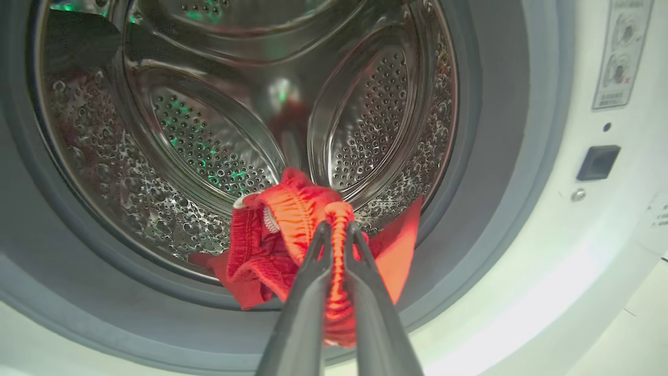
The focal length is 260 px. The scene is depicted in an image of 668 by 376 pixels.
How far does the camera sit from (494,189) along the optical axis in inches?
5.43

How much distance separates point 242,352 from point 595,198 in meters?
0.233

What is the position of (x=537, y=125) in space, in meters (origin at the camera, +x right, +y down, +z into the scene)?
(0.094, -0.034, 0.115)

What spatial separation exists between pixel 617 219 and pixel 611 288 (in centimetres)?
5.0

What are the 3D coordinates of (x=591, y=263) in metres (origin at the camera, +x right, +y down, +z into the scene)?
(0.160, 0.040, 0.152)

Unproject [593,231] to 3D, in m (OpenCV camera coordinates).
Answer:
(0.149, 0.019, 0.140)

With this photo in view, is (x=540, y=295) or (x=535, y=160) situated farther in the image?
(x=540, y=295)

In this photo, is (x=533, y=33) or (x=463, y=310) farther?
(x=463, y=310)

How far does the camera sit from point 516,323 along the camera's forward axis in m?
0.177

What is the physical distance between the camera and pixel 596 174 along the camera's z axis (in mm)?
121

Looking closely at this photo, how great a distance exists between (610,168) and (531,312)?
108 millimetres

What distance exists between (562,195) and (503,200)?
0.092 feet

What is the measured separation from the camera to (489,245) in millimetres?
138

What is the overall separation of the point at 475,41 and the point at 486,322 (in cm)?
18.2

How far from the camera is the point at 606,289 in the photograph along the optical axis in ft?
0.498

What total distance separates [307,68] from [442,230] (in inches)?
12.40

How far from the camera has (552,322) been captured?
0.168 metres

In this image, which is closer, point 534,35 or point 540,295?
point 534,35

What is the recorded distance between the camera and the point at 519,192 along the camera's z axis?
12.7 cm

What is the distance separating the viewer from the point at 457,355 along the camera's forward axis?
192 millimetres

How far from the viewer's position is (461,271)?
14.8 centimetres
